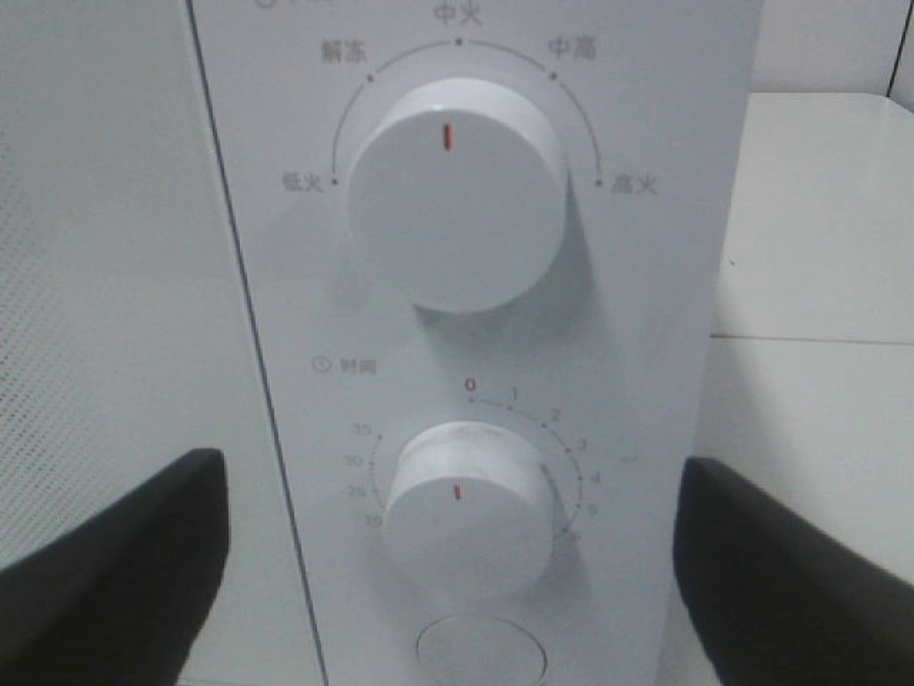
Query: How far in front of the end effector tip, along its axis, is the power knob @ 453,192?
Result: 1.1 centimeters
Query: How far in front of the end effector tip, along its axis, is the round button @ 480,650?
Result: 4.6 centimeters
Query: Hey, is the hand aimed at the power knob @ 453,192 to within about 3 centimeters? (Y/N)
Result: N
